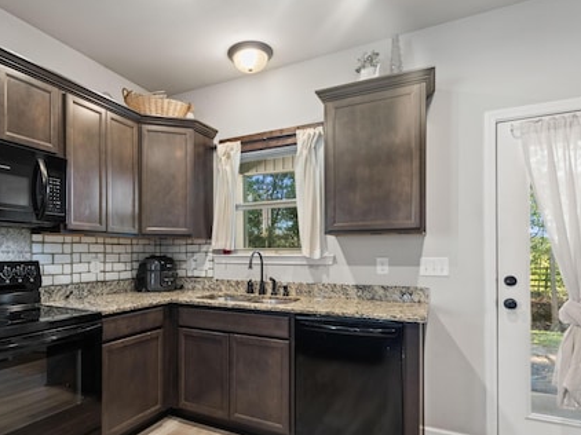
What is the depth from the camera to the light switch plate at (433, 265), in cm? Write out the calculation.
Opposite edges: (419, 266), (448, 266)
Physical size across the line of sight ≈ 20.3 cm
Apparent size = 448 - 419 = 29 px
Focal length ≈ 380 px
Depth = focal length · physical size / apparent size = 380 · 20.3 / 29 = 266.0 cm
